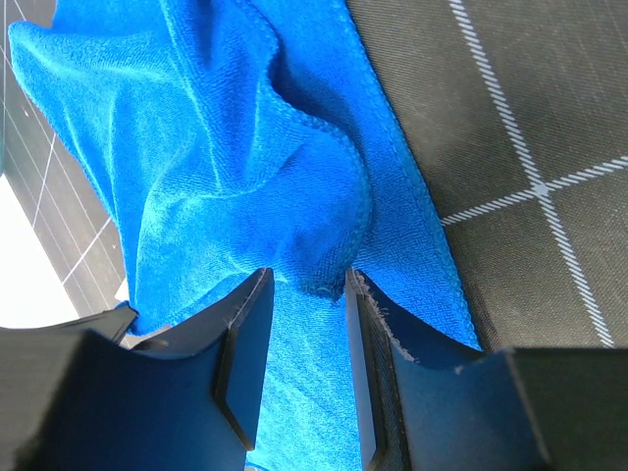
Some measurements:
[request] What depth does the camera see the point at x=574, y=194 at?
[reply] 108 mm
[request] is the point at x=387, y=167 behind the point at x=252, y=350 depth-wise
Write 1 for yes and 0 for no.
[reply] 1
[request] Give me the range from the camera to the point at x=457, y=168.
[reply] 128 mm
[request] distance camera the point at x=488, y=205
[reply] 126 mm
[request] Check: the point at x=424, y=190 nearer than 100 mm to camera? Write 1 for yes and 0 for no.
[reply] 0
